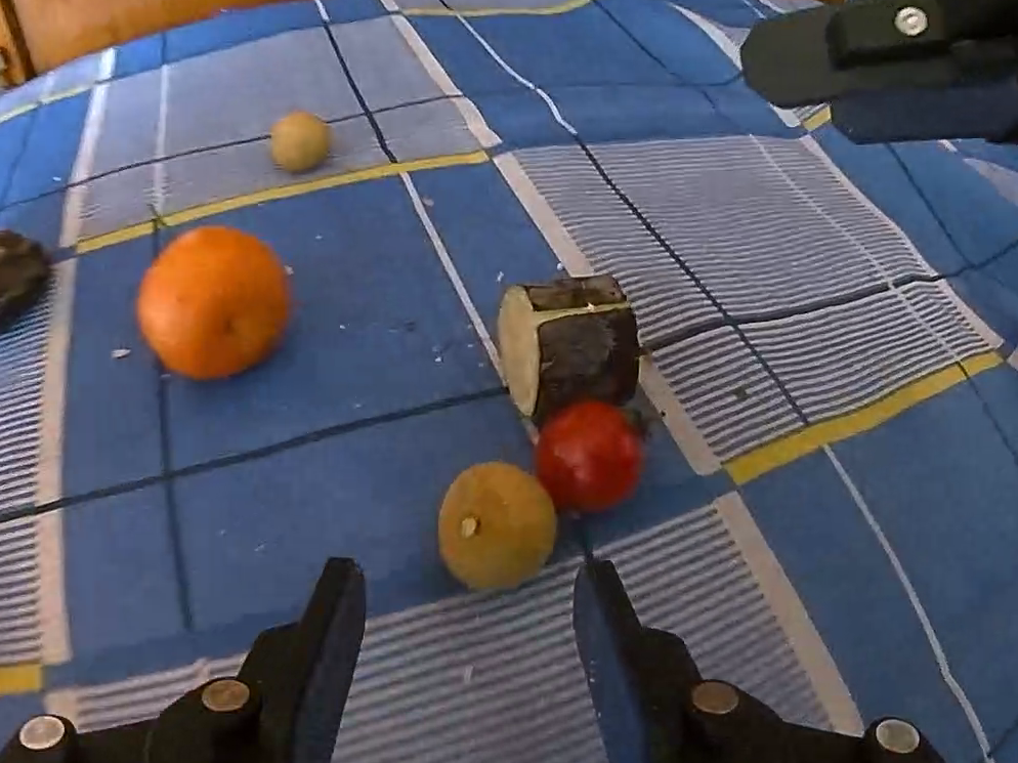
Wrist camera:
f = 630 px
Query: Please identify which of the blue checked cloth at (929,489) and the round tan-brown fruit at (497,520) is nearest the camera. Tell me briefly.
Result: The round tan-brown fruit is nearer the lens.
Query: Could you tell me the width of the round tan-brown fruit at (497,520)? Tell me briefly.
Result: It's about 24 mm across.
